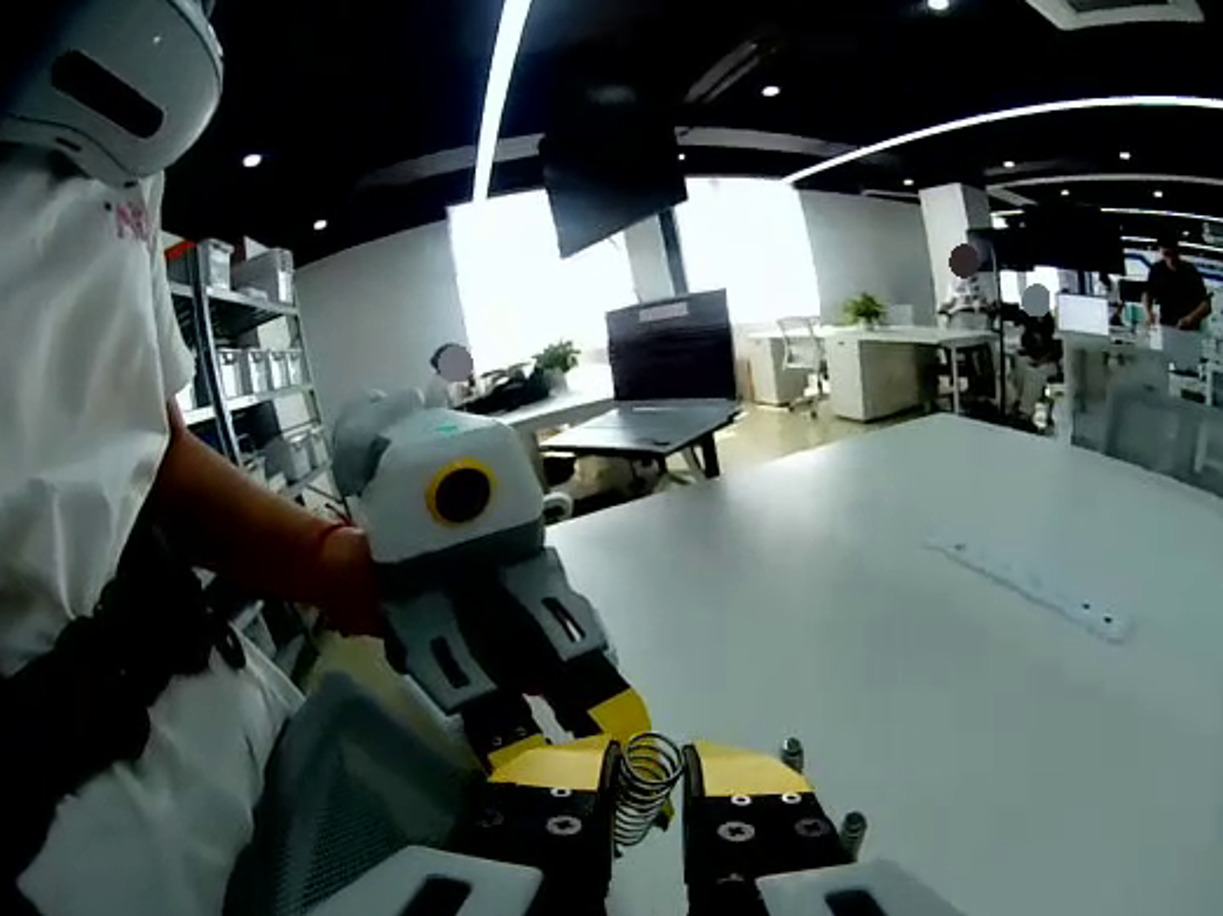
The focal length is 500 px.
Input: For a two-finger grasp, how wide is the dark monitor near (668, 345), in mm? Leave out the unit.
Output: 209
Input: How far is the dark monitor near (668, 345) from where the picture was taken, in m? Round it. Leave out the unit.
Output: 1.02
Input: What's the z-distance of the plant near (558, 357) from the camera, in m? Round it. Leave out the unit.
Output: 3.21
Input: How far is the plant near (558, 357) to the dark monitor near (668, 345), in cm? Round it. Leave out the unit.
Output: 236
